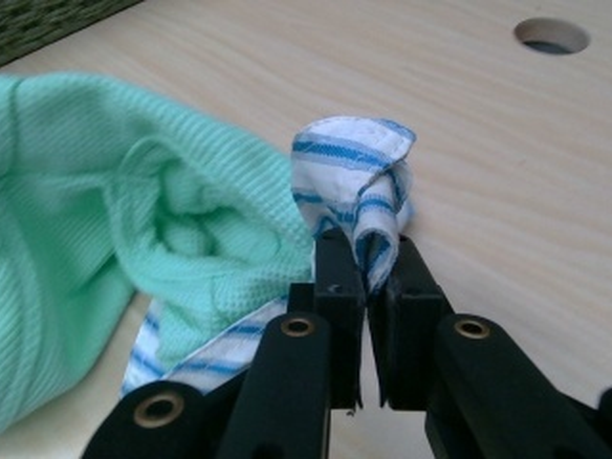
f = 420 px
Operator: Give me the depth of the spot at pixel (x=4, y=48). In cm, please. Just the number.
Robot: 31
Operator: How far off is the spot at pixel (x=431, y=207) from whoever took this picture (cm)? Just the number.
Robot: 20
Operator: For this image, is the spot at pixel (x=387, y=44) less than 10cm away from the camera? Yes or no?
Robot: no
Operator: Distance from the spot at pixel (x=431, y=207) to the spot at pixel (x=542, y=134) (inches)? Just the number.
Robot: 3
